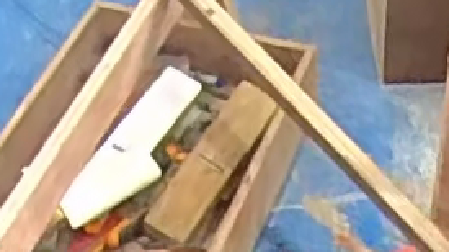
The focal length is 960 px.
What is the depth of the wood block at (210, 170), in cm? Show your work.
Edges: (262, 91), (159, 234)
Physical size ≈ 18.1 cm
Size in the image = √((262 - 159)² + (234 - 91)²) = 176 px
Distance from the camera = focal length × physical size / size in the image = 960 × 18.1 / 176 = 98.7 cm
